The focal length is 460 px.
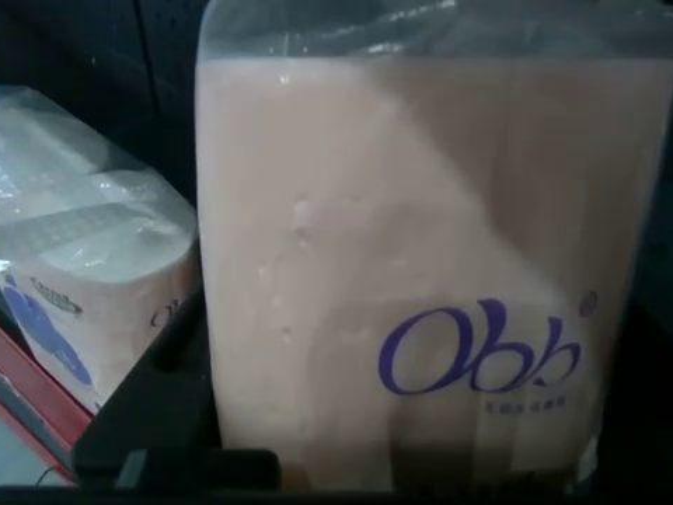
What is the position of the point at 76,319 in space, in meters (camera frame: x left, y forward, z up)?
(0.131, 0.241, -0.034)

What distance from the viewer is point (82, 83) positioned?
64.9 centimetres

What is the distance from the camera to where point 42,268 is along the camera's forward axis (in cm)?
22.2

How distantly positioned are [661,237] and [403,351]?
0.337m

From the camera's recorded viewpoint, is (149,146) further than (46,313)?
Yes

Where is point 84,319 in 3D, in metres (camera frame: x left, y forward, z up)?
(0.123, 0.233, -0.033)

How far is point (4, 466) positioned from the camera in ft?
3.786

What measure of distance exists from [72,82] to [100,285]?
1.882ft

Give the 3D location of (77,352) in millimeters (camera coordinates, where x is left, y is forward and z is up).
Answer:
(149, 274, -58)

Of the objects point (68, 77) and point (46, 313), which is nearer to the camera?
point (46, 313)

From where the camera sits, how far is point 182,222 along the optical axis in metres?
0.227

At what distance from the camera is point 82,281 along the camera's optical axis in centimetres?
20.6

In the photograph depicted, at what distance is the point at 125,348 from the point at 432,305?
0.217 meters

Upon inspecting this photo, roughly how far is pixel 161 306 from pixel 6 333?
259 mm

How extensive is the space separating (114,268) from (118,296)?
0.013m

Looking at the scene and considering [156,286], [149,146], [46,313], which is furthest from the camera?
[149,146]

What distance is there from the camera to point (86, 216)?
0.216 m

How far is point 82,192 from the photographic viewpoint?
228 mm

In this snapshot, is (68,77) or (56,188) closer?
(56,188)

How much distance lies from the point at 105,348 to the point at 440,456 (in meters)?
0.220

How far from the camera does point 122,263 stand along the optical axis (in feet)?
0.672

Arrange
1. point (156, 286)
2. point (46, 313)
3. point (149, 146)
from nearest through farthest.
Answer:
point (156, 286) → point (46, 313) → point (149, 146)

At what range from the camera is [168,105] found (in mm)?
600
